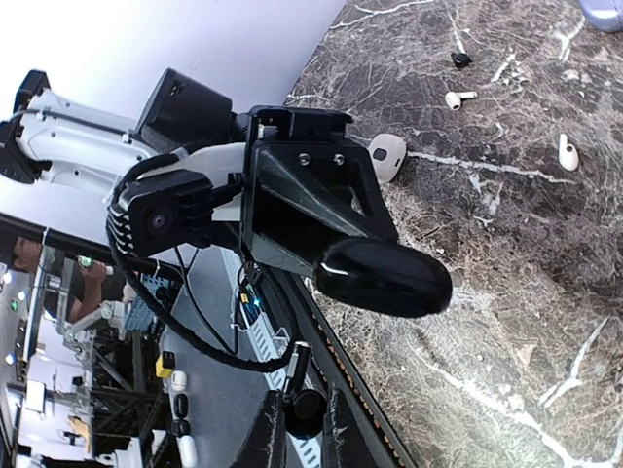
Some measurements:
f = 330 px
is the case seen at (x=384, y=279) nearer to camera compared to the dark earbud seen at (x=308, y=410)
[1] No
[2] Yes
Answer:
1
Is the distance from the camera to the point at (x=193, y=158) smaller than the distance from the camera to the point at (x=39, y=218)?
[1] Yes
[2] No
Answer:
1
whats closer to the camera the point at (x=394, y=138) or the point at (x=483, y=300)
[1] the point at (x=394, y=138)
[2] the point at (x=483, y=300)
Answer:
2
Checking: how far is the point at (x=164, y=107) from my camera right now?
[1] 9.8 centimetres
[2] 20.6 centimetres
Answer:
2
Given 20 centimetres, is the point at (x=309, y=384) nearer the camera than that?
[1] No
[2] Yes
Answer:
1
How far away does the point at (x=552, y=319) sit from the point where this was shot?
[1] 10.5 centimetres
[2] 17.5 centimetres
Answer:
2
